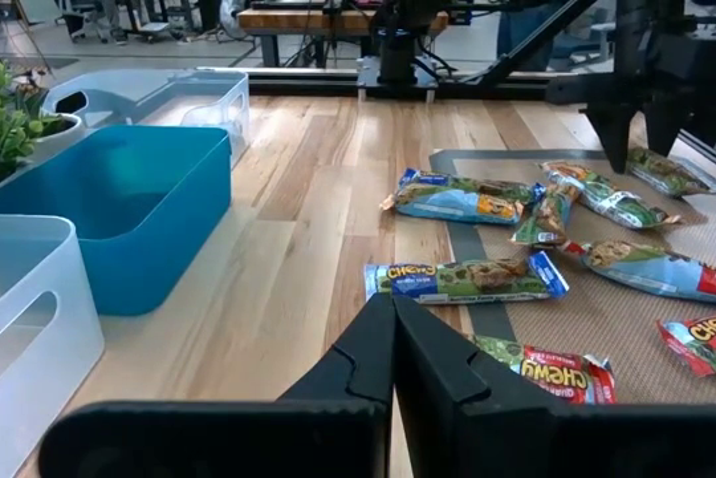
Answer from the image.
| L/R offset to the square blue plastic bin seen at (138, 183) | 9 in left. |
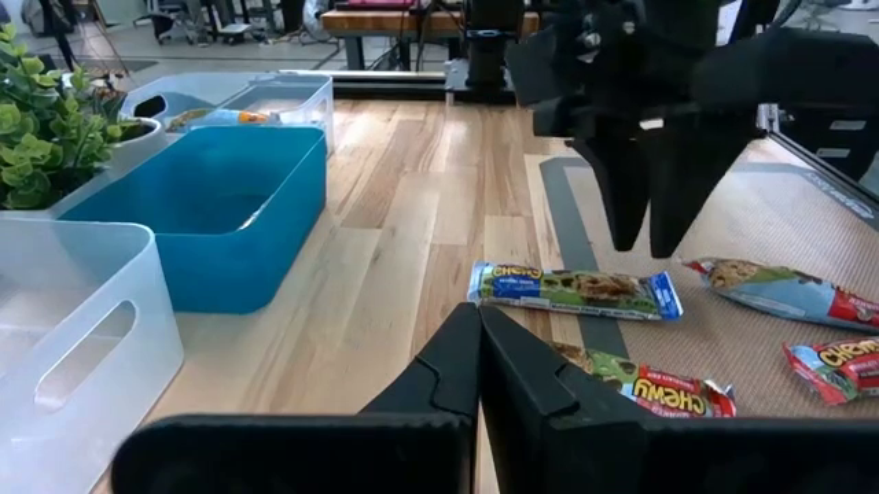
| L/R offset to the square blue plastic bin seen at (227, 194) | 9 in left. |
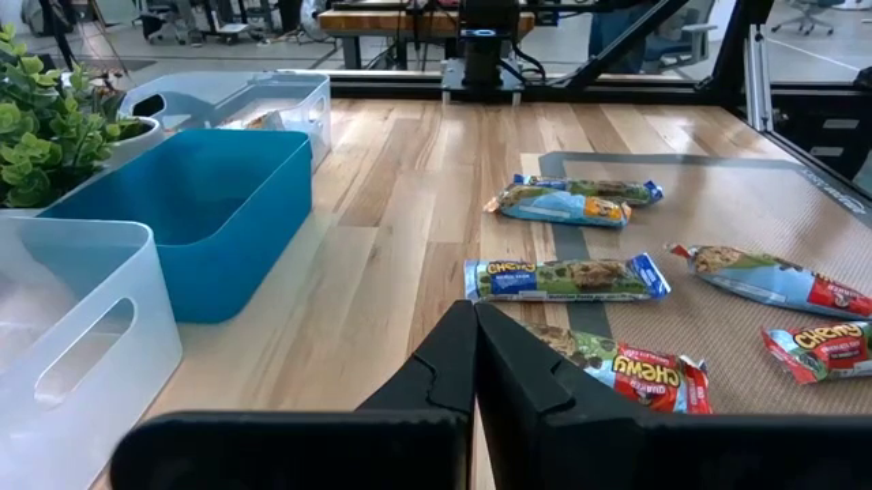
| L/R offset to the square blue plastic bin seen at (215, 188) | 9 in left. |
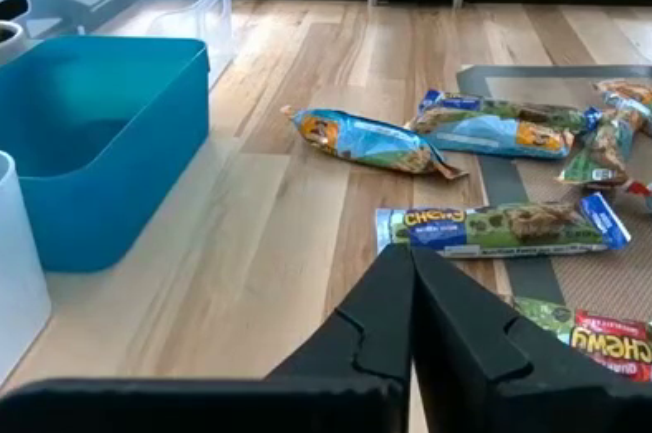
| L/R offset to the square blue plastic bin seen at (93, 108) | 9 in left. |
